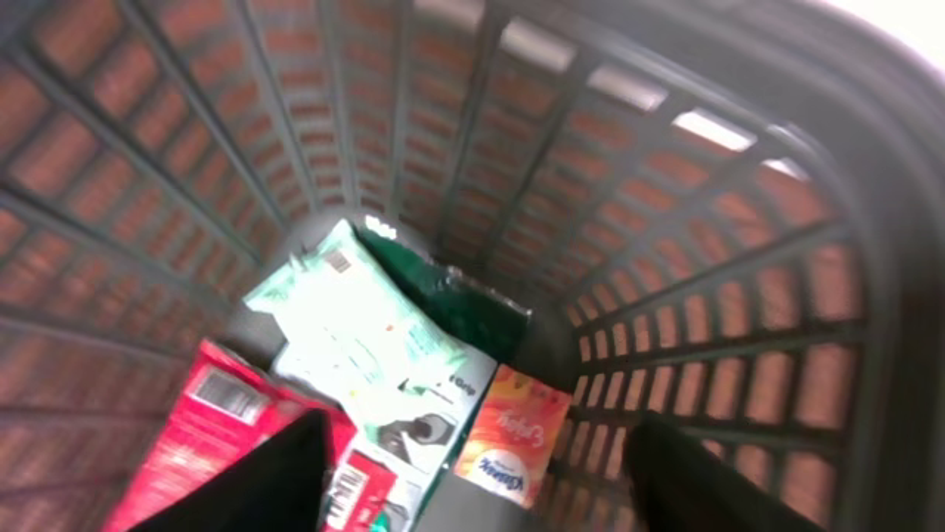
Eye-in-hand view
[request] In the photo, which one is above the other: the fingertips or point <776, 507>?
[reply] the fingertips
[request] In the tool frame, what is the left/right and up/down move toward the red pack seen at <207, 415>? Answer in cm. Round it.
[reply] left: 15, down: 13
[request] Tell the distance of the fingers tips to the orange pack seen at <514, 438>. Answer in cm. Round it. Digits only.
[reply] 23
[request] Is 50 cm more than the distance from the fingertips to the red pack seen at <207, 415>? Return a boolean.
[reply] true
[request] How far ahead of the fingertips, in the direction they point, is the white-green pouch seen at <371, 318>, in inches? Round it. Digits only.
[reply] 8
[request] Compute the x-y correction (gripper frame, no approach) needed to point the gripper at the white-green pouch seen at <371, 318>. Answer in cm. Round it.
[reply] left: 7, down: 9
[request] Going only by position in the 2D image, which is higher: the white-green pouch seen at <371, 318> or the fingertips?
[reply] the white-green pouch seen at <371, 318>
